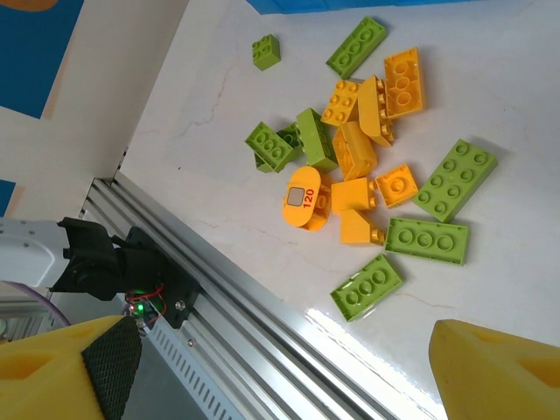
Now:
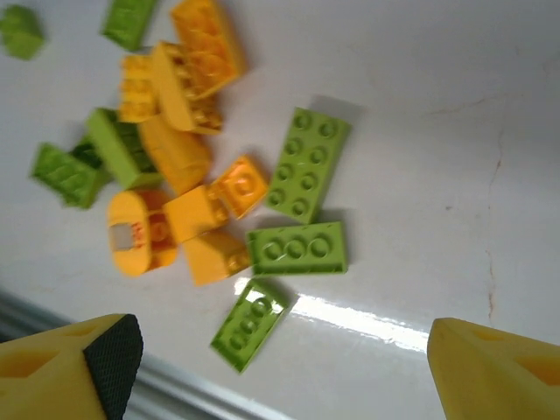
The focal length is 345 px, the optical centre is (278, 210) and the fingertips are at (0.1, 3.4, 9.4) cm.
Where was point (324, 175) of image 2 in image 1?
[466, 191]
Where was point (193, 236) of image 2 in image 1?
[350, 209]
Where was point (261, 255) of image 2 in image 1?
[394, 237]
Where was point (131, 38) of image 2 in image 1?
[345, 70]
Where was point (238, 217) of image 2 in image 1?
[386, 206]
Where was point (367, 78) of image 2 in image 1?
[521, 132]
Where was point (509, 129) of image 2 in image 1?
out of view
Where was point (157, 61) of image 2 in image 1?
[367, 88]
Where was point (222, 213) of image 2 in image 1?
[374, 202]
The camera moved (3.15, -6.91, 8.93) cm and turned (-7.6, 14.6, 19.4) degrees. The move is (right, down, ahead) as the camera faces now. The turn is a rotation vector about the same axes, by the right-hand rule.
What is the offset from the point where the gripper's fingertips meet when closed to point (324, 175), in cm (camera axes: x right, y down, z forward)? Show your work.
Match in image 1: (466, 191)
Lens distortion: small
With the camera's turn undone = (466, 191) rotated by (7.6, -14.6, -19.4) degrees = (346, 105)
Disparity in y = 105 - 175 = -70 px
Pixels from centre = 105 - 210 = -105 px
Depth = (focal length * move down - pixels from centre * move ahead) / disparity = (345 * (-6.91) - (-105) * 8.93) / (-70) = (-2383.95 - (-937.65)) / (-70) = -1446.3 / (-70) = 20.7 cm
Right of the camera = (x - centre x) * depth / focal length = (324 - 278) * 20.7 / 345 = 2.8 cm
Down from the camera = (y - centre y) * depth / focal length = (175 - 210) * 20.7 / 345 = -2.1 cm
From the fingertips = (right, down, depth) - fingertips = (2.8, -2.1, 20.7) - (0.1, 3.4, 9.4) = (2.7, -5.5, 11.3) cm
Between the fingers? no
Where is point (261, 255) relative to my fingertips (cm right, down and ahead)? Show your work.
Match in image 1: (394, 237)
Lens distortion: small
With the camera's turn undone = (394, 237) rotated by (7.6, -14.6, -19.4) degrees = (298, 168)
Disparity in y = 168 - 255 = -87 px
Pixels from centre = 168 - 210 = -42 px
Depth = (focal length * move down - pixels from centre * move ahead) / disparity = (345 * (-6.91) - (-42) * 8.93) / (-87) = (-2383.95 - (-375.06)) / (-87) = -2008.89 / (-87) = 23.1 cm
Right of the camera = (x - centre x) * depth / focal length = (261 - 278) * 23.1 / 345 = -1.1 cm
Down from the camera = (y - centre y) * depth / focal length = (255 - 210) * 23.1 / 345 = 3.0 cm
From the fingertips = (right, down, depth) - fingertips = (-1.1, 3.0, 23.1) - (0.1, 3.4, 9.4) = (-1.2, -0.4, 13.7) cm
Between the fingers? no
